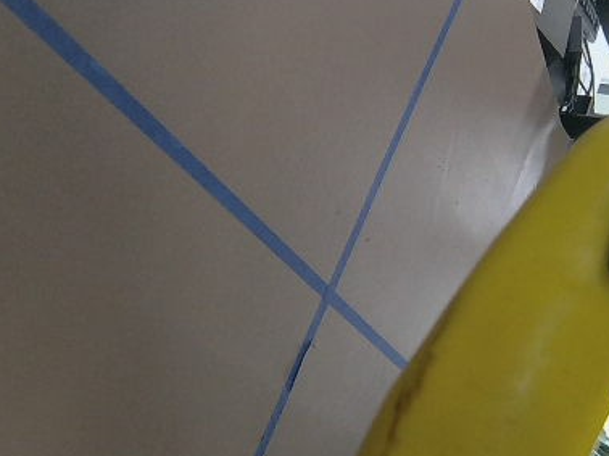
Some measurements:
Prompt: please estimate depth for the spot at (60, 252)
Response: About 13.8 inches

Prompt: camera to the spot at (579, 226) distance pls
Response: About 5.4 inches

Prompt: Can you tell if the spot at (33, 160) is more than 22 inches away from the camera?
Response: No

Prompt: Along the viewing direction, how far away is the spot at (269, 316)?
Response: About 19.5 inches

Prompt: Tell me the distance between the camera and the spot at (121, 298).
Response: About 15.2 inches

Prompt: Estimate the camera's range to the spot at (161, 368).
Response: About 16.6 inches

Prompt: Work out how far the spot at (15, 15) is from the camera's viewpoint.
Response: About 12.1 inches

